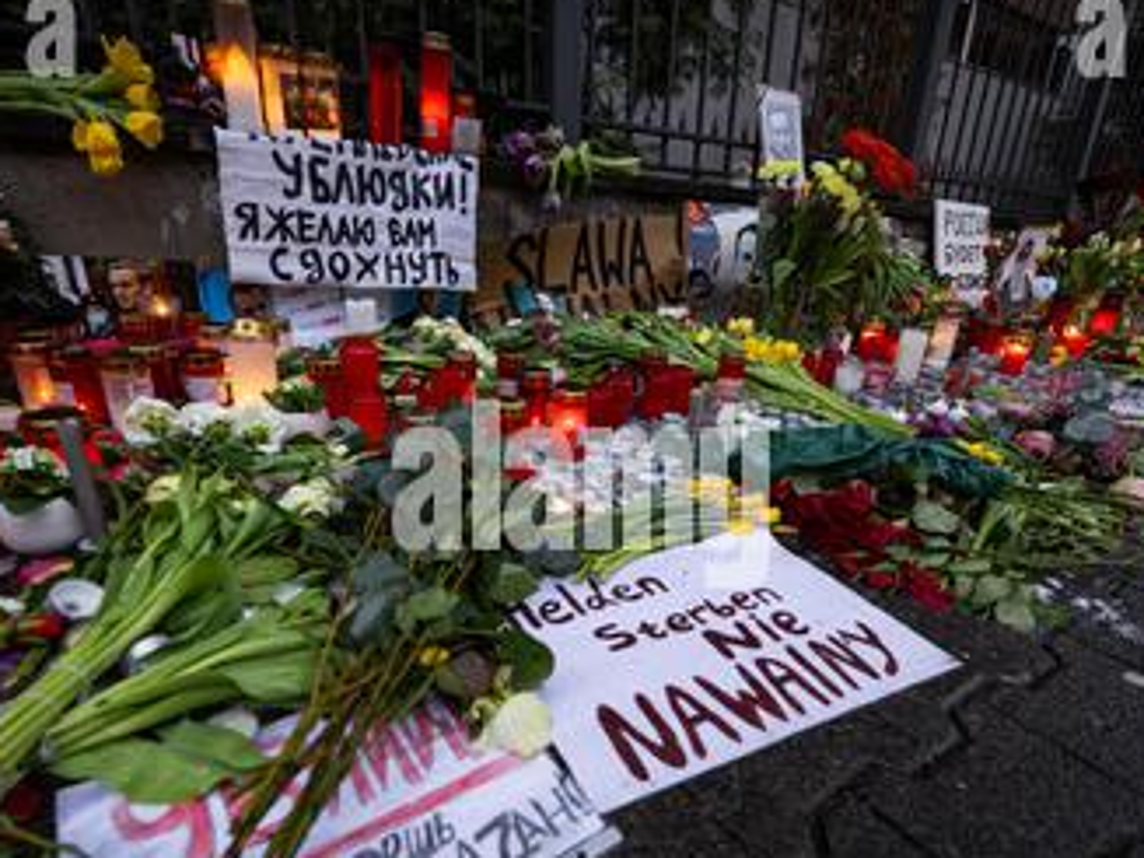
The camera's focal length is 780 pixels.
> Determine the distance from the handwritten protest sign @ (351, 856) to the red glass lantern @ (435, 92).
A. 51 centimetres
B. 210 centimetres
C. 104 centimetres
C
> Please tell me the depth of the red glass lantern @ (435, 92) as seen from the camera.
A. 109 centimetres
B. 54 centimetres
A
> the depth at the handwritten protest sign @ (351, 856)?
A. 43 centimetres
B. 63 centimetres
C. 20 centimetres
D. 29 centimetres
A
